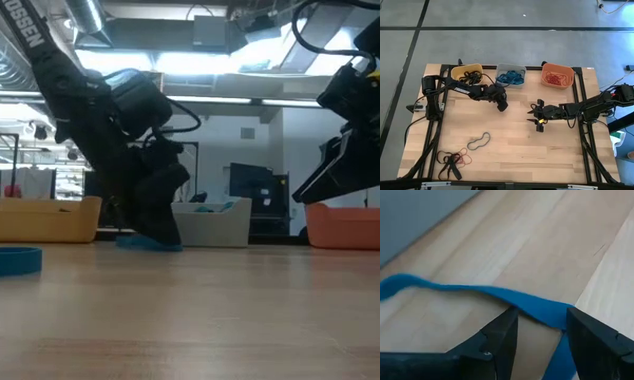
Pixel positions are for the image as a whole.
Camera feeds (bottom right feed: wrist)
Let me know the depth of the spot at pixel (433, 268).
11.6 cm from the camera.

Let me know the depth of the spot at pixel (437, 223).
12.4 cm from the camera.

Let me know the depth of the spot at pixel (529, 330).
10.8 cm from the camera.

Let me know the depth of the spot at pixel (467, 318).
10.9 cm from the camera.

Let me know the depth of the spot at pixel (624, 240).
13.1 cm from the camera.

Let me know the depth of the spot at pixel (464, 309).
11.0 cm from the camera.

